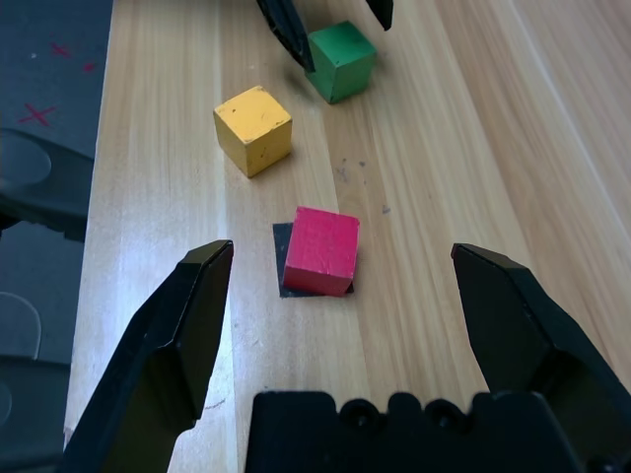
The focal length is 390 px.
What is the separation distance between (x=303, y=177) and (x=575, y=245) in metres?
0.218

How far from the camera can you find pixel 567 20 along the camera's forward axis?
16.72 inches

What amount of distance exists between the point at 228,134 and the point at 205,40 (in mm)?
134

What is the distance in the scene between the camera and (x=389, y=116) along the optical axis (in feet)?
1.107

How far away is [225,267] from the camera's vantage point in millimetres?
118

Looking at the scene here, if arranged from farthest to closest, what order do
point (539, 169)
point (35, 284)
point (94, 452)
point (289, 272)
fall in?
point (35, 284)
point (539, 169)
point (289, 272)
point (94, 452)

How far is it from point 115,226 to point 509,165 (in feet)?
1.032

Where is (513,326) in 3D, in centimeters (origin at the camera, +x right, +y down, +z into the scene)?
(4.8, 2.2, 9.2)

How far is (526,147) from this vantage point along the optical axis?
1.116 ft

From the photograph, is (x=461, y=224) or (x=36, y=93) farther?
(x=36, y=93)

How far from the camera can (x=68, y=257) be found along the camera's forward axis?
3.354ft

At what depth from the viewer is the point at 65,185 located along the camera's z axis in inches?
17.06

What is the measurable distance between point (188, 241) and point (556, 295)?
0.266 meters

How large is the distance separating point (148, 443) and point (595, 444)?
0.082 m

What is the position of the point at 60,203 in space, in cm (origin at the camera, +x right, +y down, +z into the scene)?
(-27.7, -3.6, 42.9)

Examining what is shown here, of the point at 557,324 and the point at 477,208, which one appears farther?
the point at 477,208

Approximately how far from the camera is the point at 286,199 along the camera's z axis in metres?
0.293

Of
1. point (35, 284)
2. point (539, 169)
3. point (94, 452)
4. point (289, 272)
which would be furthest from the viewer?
point (35, 284)

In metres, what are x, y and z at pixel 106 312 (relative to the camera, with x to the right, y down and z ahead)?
(-0.127, 0.048, 0.241)

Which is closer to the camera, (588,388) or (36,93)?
(588,388)

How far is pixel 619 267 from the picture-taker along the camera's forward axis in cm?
29.1

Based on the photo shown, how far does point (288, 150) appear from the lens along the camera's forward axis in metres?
0.305

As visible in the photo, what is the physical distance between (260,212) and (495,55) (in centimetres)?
29.3
